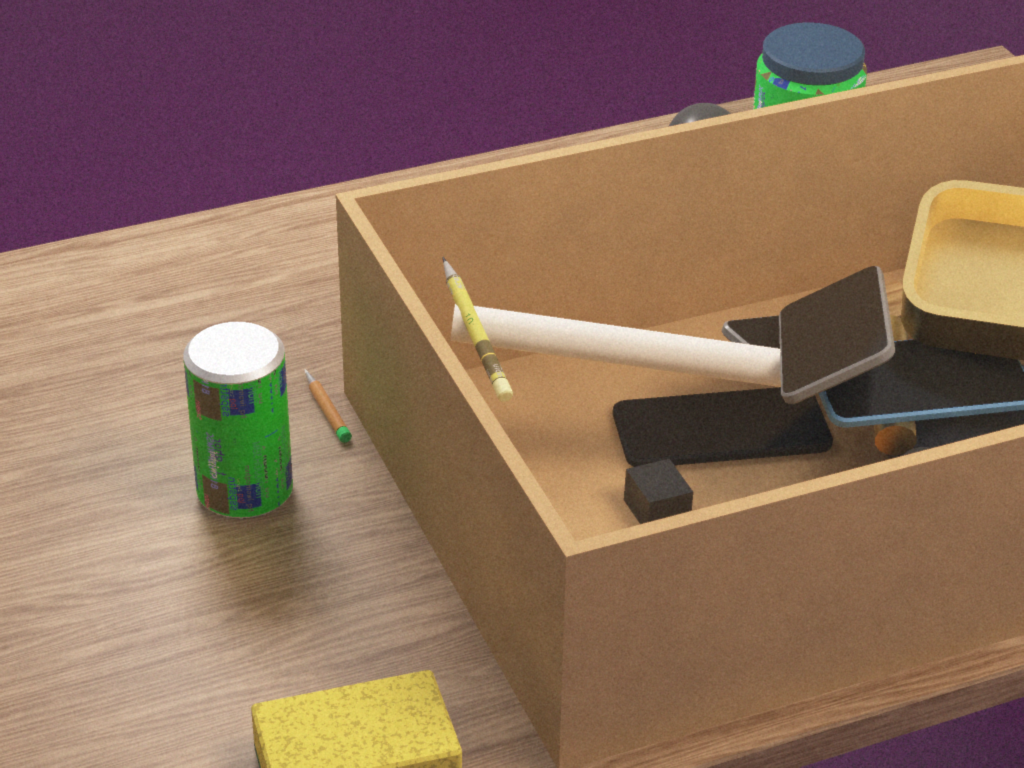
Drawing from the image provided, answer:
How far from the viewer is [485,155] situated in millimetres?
1892

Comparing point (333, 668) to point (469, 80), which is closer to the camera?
point (333, 668)

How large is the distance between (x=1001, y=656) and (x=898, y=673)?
69mm

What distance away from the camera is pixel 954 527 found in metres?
1.341

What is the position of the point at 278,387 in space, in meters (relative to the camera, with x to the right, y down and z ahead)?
(-0.153, 0.002, 1.462)

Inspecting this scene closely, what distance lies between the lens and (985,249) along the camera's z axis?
1.526 m

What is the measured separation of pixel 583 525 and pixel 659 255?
0.248 metres

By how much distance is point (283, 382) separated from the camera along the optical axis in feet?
4.818

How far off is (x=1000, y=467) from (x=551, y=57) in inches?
89.00

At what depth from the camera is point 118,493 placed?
5.025 feet

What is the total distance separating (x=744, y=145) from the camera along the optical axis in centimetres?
162.3

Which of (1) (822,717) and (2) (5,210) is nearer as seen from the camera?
(1) (822,717)

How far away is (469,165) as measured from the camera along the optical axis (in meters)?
1.879

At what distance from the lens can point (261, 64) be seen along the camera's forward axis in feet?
11.404

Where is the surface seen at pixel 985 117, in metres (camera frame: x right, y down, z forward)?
(0.360, -0.202, 1.698)

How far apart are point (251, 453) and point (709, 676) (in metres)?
0.347

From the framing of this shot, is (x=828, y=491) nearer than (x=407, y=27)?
Yes
